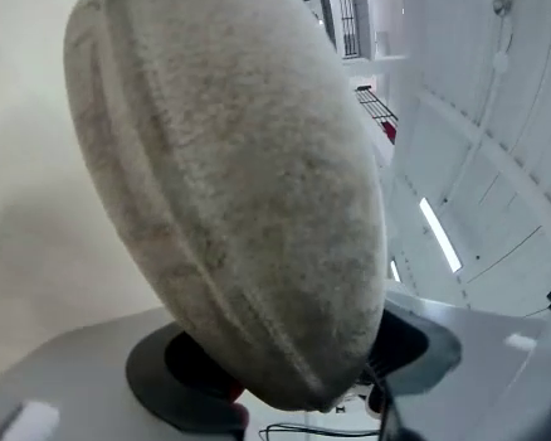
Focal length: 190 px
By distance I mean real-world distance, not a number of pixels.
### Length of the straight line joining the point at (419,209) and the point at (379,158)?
approx 2.50 m

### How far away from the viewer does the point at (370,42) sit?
1.52 m from the camera.

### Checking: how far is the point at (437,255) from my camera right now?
I'd estimate 2.86 m.

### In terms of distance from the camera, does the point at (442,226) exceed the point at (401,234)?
no

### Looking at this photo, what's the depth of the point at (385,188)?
5.13 m from the camera.

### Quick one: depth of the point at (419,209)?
It's roughly 3.29 m from the lens.

